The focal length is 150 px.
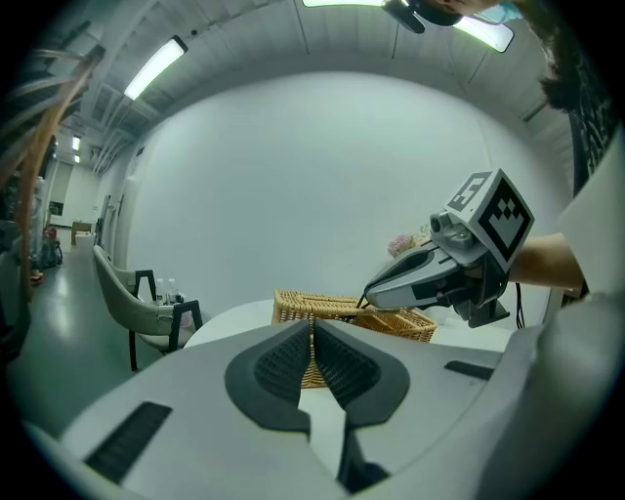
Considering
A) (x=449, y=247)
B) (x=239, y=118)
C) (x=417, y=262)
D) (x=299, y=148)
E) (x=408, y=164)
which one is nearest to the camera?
(x=449, y=247)

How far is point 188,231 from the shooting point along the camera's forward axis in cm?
79.7

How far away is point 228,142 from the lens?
0.774m

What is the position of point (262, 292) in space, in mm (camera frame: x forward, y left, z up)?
(681, 241, -211)

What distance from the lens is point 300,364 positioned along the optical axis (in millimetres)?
84

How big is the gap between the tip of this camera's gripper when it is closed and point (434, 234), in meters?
0.160

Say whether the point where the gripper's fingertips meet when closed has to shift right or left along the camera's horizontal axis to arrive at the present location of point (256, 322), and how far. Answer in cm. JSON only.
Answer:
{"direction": "left", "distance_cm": 13.9}

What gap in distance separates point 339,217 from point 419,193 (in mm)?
398

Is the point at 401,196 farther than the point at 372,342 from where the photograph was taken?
Yes

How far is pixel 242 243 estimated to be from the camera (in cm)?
71.2

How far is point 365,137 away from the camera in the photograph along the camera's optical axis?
62.2 centimetres

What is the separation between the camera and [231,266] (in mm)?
720

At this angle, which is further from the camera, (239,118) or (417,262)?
(239,118)

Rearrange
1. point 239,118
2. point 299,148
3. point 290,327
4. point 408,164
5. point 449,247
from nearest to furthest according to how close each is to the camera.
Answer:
point 290,327 < point 449,247 < point 408,164 < point 299,148 < point 239,118

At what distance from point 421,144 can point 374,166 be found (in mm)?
322

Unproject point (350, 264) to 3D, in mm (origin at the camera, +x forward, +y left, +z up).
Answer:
(618, -162, -65)

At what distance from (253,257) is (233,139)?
0.790 metres

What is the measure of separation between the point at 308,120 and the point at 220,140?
623 millimetres

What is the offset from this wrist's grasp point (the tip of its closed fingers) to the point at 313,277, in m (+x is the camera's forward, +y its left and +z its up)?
(0.532, -0.001, -0.074)

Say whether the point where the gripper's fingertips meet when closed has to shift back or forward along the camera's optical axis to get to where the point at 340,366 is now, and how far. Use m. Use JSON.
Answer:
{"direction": "back", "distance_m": 0.037}

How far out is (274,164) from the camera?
699 millimetres

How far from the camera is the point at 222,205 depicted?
749mm

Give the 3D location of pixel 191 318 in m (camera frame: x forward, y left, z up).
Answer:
(0.563, 0.582, -0.340)

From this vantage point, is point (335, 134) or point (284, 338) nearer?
point (284, 338)

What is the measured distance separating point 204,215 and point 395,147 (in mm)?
1120

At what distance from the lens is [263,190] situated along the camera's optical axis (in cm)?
70.3

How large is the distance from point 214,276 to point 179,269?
362mm
